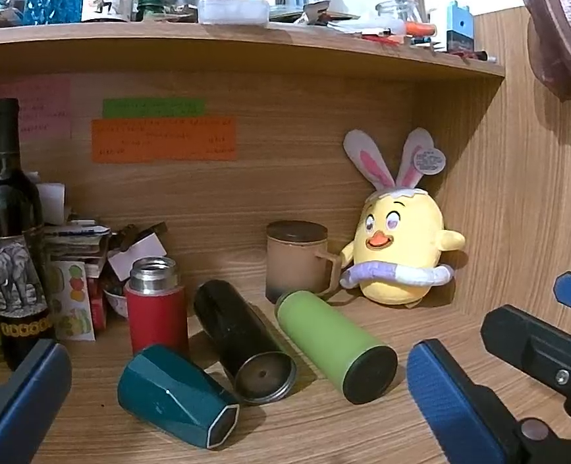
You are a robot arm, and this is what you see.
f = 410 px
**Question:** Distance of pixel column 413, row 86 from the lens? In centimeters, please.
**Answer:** 66.4 cm

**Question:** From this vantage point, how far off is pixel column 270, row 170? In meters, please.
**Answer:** 0.618 m

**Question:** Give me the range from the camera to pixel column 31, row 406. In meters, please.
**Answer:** 0.075 m

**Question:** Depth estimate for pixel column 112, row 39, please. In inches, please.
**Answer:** 12.3 in

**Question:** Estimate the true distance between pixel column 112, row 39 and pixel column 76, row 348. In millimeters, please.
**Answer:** 359 mm

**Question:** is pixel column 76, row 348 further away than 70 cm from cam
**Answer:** no

